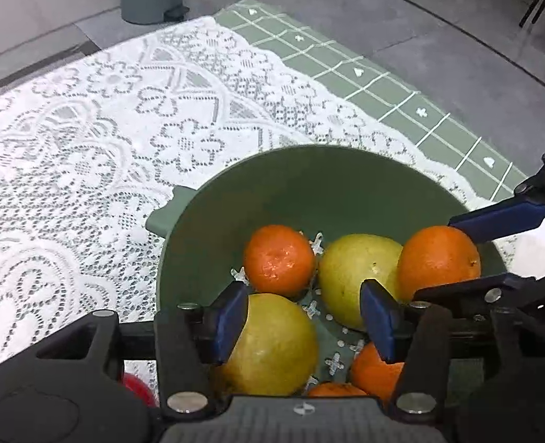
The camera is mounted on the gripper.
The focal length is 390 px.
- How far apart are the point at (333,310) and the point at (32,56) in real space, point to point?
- 1.384 metres
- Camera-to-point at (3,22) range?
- 0.999 metres
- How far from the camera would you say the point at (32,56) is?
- 1.094 metres
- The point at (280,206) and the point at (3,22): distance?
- 1.396 metres
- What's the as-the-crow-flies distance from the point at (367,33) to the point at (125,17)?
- 0.988 metres
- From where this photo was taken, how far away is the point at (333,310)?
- 0.238 metres
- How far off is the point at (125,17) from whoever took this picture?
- 1.278 metres
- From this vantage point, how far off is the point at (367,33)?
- 1.461 metres
